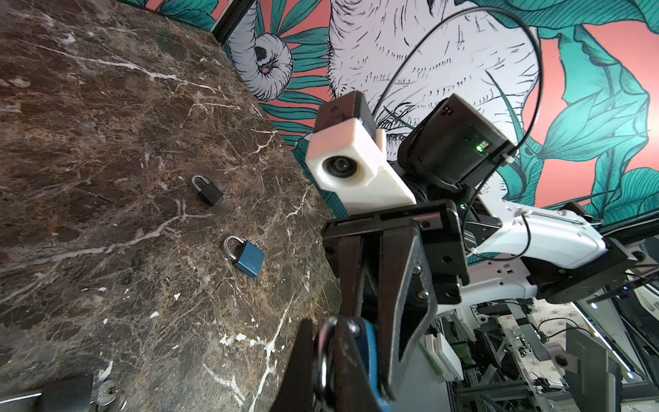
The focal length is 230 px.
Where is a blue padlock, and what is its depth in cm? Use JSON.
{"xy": [248, 261], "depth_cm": 36.4}
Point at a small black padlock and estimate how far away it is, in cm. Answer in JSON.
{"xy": [209, 193], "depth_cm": 37.0}
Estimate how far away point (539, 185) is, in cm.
59.1
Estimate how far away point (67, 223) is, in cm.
23.1
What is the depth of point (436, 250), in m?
0.159
